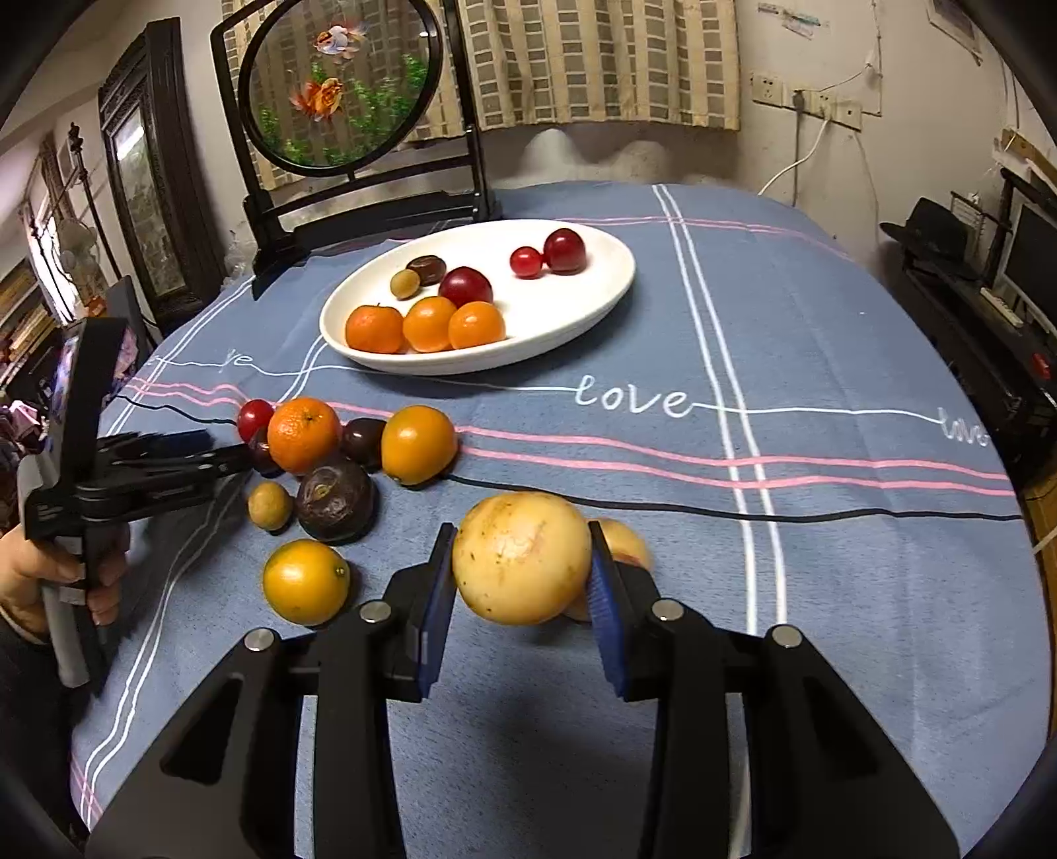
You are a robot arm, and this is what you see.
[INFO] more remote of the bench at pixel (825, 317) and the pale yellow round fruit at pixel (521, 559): bench
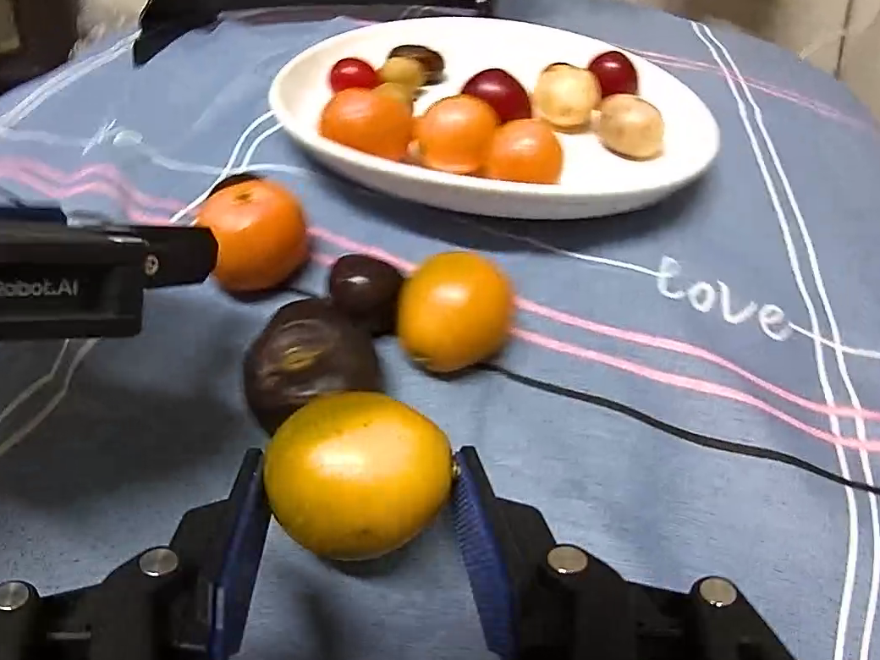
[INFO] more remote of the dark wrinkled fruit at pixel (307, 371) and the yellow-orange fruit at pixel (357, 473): dark wrinkled fruit
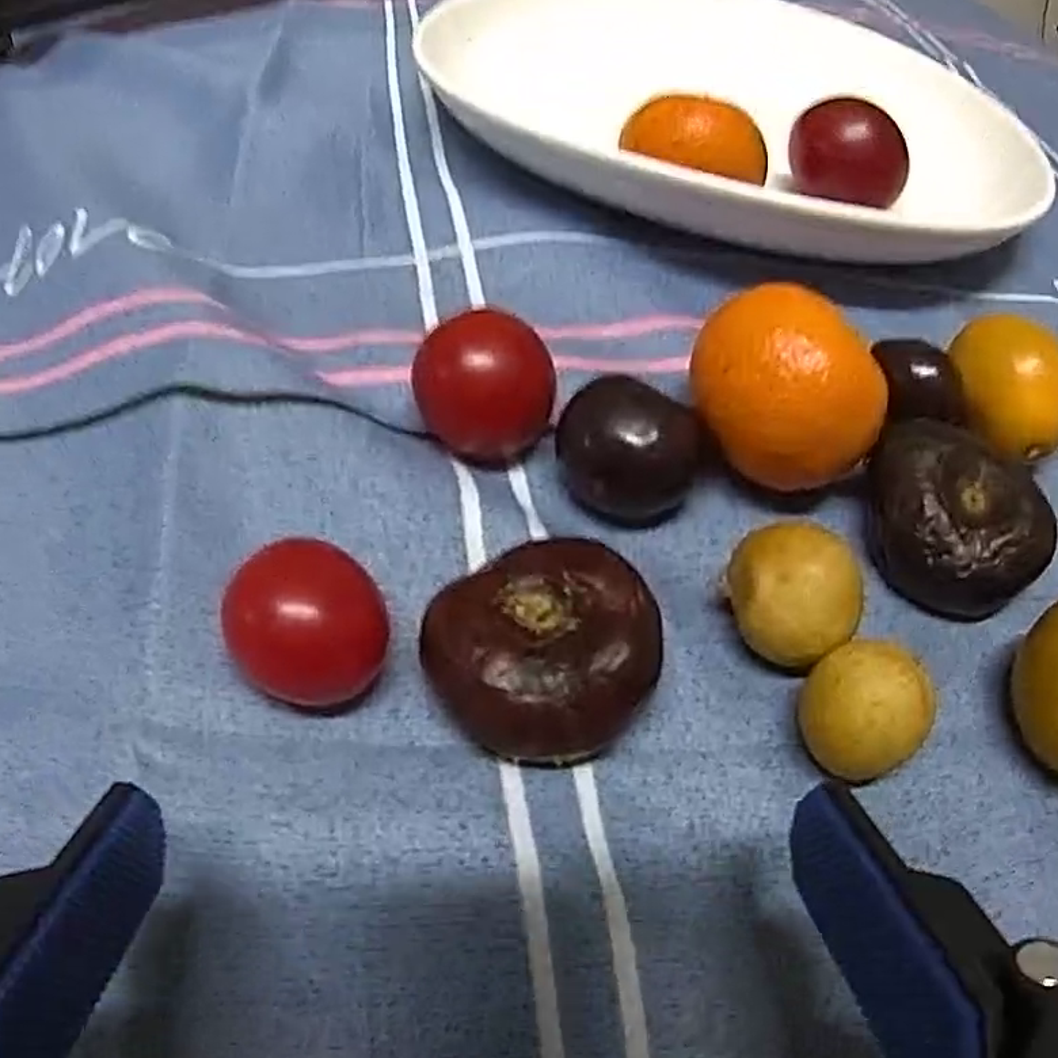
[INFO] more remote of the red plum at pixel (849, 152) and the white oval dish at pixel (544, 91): white oval dish
